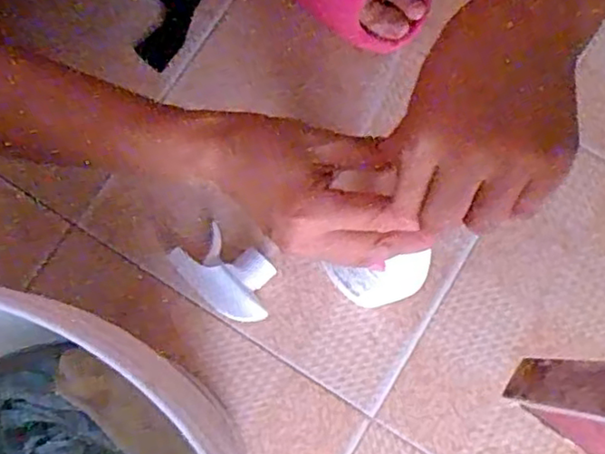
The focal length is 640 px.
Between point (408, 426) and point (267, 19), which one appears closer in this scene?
point (408, 426)

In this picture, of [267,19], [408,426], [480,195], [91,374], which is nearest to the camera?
[480,195]

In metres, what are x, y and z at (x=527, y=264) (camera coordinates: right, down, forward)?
(0.193, 0.032, 0.564)

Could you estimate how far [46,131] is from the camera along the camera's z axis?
1.780ft

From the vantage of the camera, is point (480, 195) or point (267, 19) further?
point (267, 19)

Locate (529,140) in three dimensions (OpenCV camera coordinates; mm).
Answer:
(95, -37, 276)

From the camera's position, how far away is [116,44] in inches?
22.51

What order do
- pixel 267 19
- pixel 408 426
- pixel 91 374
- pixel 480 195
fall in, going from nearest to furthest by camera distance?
pixel 480 195 → pixel 91 374 → pixel 408 426 → pixel 267 19

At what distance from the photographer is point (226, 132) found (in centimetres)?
35.5

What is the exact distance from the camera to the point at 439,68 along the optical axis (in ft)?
0.936

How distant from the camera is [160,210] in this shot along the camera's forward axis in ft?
1.796

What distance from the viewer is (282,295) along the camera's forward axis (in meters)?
0.543

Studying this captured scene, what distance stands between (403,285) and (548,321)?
18.0 cm

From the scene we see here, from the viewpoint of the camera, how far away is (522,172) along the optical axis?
0.896ft

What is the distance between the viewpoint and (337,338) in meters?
0.541

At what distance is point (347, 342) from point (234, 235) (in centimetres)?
13.2

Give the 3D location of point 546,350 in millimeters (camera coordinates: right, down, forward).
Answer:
(204, 103, 549)

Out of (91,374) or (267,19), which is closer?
(91,374)

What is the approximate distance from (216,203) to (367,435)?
0.231m

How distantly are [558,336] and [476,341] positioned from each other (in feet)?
0.229

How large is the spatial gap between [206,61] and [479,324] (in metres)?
0.332

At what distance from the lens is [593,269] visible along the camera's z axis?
0.566 metres

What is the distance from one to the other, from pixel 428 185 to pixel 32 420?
1.135 feet
